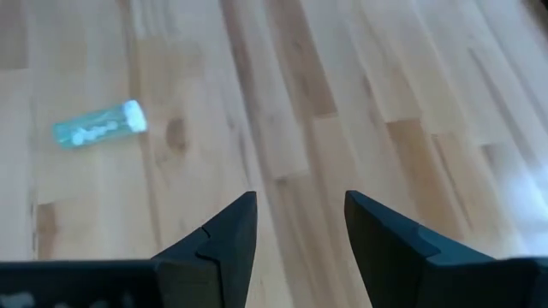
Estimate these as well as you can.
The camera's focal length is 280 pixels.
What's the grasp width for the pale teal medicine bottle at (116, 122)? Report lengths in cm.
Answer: 2.3 centimeters.
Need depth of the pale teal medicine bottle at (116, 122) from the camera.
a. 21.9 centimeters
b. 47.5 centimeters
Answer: a.
